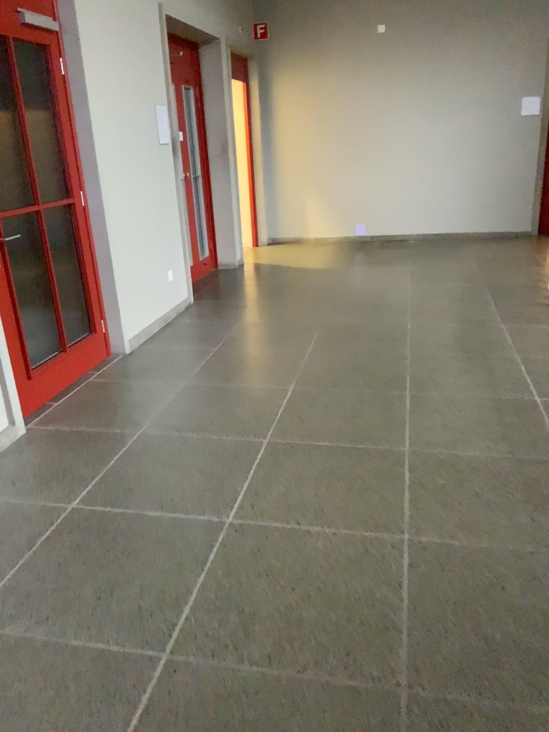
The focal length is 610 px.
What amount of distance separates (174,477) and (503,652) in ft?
4.97

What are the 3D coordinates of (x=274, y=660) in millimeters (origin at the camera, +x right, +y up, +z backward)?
(4, -875, -1751)

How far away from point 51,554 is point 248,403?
146 centimetres

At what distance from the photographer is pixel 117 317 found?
4.27m

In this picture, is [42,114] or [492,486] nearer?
[492,486]

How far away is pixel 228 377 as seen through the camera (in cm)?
384

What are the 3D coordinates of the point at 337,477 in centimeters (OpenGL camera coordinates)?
(28, -53, -267)

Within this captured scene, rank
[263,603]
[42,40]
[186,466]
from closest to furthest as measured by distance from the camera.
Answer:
[263,603]
[186,466]
[42,40]

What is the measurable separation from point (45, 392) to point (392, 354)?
87.3 inches

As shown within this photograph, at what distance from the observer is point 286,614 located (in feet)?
6.28

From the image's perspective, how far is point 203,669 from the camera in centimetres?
173

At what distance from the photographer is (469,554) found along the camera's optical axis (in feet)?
7.05

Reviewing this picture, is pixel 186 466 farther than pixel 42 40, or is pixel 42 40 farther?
pixel 42 40

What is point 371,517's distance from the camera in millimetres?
2383

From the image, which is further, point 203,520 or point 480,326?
point 480,326

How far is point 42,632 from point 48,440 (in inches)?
54.3

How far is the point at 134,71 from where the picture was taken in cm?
445

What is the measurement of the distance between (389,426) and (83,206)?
7.90ft

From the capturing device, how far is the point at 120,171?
4266 mm

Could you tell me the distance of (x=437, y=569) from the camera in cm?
209

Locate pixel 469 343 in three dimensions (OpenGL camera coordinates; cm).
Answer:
(138, 10, -425)

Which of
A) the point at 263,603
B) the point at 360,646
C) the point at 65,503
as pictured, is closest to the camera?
the point at 360,646

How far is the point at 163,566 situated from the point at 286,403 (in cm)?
144
